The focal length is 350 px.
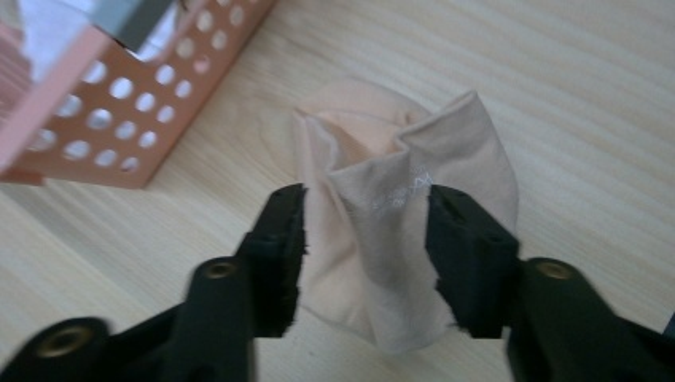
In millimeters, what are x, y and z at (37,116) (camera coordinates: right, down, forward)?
(-92, -23, 106)

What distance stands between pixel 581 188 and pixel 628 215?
2.3 centimetres

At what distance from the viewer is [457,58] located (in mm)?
178

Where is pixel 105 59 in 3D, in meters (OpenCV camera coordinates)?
(-0.082, -0.046, 0.121)

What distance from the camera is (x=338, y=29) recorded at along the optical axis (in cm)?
18.9

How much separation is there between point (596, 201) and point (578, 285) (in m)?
0.124

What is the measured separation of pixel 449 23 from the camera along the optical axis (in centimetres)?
18.2

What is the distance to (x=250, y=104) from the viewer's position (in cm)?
18.8

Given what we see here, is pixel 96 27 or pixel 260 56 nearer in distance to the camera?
pixel 96 27

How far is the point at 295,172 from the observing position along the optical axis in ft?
0.589

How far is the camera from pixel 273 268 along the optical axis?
7.3cm

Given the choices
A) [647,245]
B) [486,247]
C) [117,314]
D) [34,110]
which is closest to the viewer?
[486,247]

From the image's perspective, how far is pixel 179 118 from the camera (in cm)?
17.9

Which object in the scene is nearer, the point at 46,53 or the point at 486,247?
the point at 486,247

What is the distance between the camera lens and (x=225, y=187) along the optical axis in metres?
0.183

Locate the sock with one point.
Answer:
[398,222]

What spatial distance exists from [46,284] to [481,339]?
0.227 meters

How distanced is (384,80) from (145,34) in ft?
0.364
